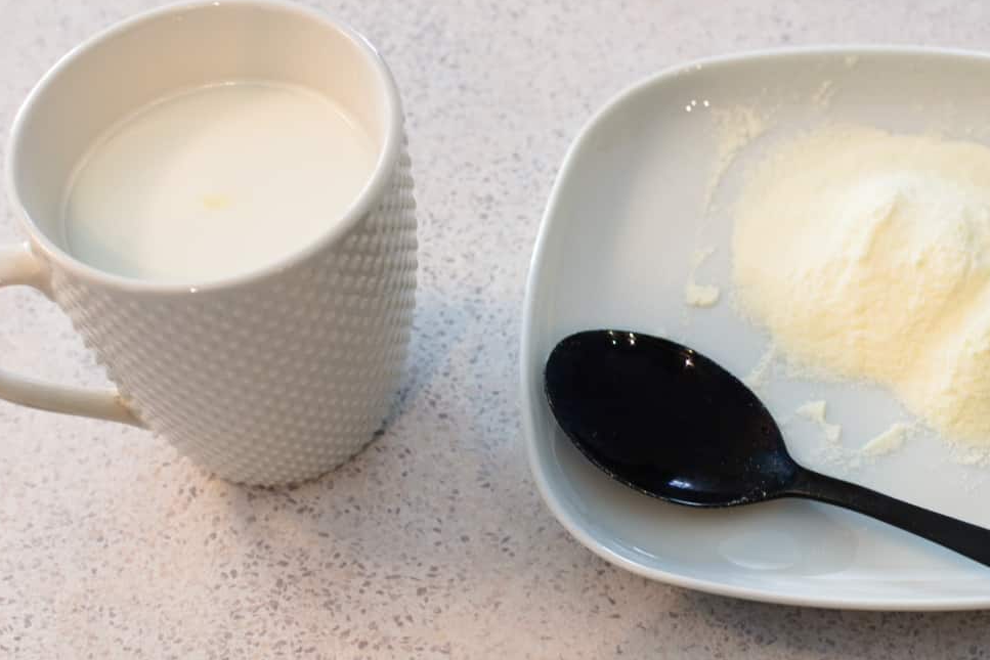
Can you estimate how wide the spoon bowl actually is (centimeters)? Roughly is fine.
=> Approximately 3 centimetres
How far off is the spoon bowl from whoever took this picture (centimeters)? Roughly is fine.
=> Approximately 41 centimetres
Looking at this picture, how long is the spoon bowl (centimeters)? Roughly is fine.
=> Approximately 6 centimetres
